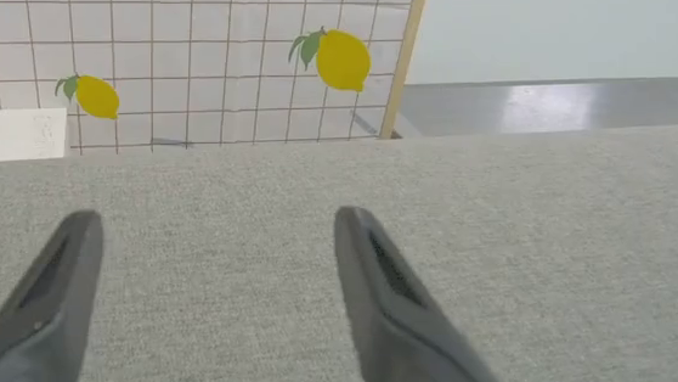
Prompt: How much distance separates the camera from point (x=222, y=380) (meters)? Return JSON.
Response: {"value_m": 0.174}

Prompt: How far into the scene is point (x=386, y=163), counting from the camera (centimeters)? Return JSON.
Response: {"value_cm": 31.2}

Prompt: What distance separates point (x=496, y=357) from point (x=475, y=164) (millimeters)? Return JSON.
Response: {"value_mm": 137}

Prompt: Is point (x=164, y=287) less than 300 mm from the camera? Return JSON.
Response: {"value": true}

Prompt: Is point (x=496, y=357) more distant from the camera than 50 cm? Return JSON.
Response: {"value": false}

